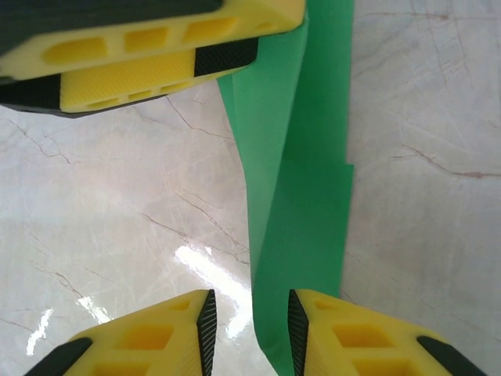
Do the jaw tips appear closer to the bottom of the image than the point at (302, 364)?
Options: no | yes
no
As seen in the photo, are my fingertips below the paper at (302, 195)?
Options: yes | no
yes
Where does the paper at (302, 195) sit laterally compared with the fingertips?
Right by 2.0 cm.
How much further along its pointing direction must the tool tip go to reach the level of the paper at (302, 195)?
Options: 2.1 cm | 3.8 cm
3.8 cm
